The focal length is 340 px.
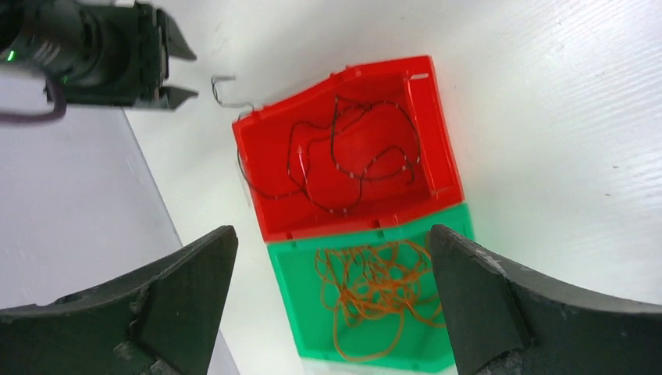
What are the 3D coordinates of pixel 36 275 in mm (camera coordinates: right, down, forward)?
(-372, 107, 414)

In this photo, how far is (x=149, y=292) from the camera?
0.080 m

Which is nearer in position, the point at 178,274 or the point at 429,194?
the point at 178,274

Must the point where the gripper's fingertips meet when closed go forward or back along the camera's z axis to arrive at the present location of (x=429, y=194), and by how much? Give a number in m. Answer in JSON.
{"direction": "forward", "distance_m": 0.122}

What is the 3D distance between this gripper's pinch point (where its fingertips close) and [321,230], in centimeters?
14.1

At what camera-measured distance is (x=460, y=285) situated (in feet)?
0.364

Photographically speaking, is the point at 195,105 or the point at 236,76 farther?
the point at 195,105

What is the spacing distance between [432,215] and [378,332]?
0.135 meters

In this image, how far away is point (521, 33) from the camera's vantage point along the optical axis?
0.824ft

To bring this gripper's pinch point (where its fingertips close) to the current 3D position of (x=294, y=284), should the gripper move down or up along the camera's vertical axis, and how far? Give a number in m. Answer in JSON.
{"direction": "down", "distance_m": 0.076}

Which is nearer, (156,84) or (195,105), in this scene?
(156,84)

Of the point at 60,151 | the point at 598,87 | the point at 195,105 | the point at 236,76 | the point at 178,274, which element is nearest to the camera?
the point at 178,274

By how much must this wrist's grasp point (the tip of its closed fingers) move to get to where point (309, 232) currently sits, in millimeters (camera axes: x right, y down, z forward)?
(-22, 20, 147)

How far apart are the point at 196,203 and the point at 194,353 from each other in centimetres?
42.6

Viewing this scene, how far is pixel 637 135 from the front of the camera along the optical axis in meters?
0.230

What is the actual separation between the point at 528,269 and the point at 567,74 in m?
0.215

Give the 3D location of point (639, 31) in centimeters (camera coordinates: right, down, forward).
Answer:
(19.9, -10.3, 21.9)

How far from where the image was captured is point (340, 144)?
0.345 meters

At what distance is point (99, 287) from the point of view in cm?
8.4

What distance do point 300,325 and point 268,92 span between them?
25.2cm

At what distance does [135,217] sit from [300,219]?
1.092 ft

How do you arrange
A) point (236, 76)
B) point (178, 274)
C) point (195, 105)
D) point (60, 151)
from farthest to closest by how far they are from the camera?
1. point (60, 151)
2. point (195, 105)
3. point (236, 76)
4. point (178, 274)

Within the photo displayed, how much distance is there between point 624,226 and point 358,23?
272mm

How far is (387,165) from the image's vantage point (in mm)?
324

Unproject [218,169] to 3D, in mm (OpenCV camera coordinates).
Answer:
(-159, -26, 453)

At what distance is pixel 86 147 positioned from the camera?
0.511m

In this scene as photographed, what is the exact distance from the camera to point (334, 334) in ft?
1.055
